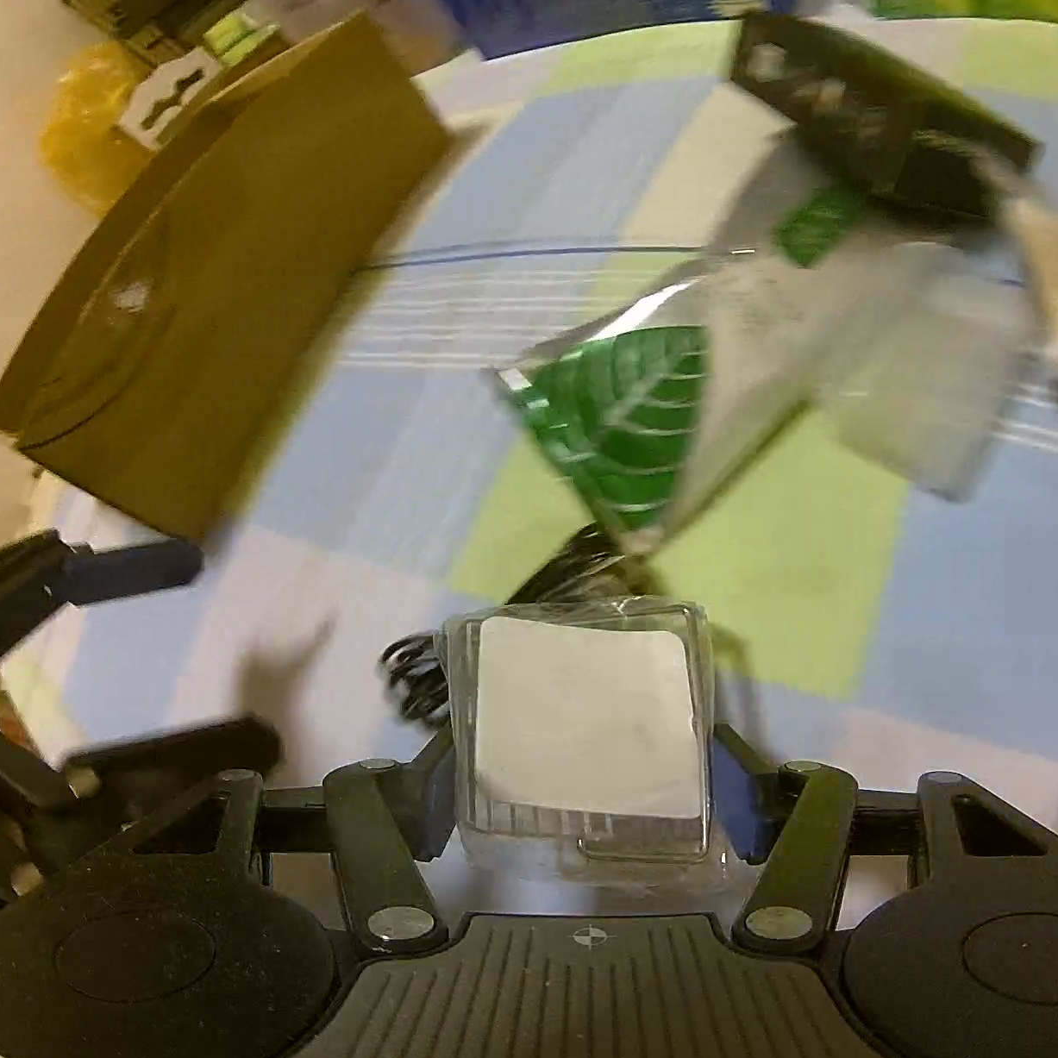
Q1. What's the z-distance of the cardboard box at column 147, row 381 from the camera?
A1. 26.2 cm

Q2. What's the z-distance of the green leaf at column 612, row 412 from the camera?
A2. 19.6 cm

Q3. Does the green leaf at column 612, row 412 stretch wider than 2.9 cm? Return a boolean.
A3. true

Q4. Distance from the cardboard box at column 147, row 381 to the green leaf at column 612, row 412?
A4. 24.7 cm

